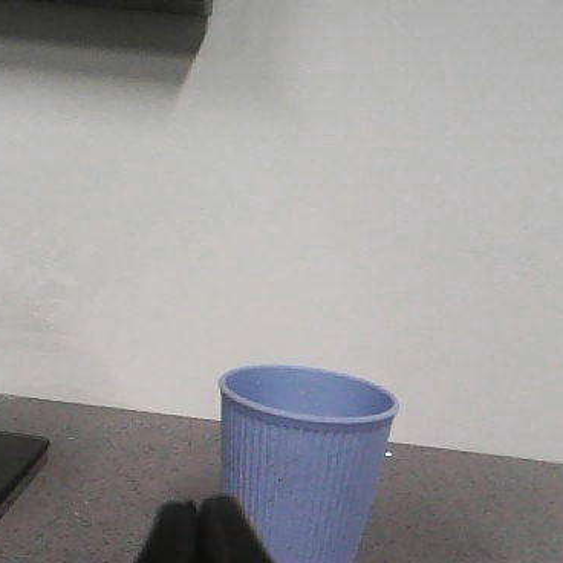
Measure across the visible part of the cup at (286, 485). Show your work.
Real size ≈ 6.8 cm
Endpoints: (221, 469), (371, 507)
Size in the image = √((371 - 221)² + (507 - 469)²) = 155 px
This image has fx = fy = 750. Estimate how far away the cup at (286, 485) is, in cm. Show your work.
Depth = focal length × real size / size in the image = 750 × 6.8 / 155 = 32.9 cm
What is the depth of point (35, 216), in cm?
59.3
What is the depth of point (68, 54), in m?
0.57
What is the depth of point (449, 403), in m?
0.59
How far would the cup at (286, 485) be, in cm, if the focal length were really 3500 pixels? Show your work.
Depth = focal length × real size / size in the image = 3500 × 6.8 / 155 = 153.5 cm
